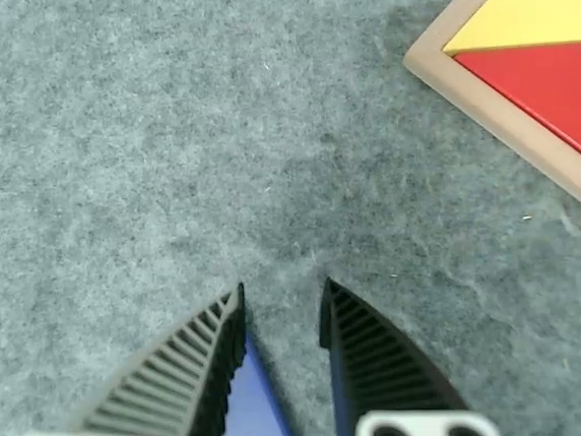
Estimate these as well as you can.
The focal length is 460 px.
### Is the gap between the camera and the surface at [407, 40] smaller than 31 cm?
Yes

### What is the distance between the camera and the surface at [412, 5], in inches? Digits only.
7.8

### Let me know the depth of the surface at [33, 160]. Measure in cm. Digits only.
19.9

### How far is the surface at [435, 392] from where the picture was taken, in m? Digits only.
0.088

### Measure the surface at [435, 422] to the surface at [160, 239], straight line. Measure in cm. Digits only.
13.7

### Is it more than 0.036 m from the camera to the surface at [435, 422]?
Yes

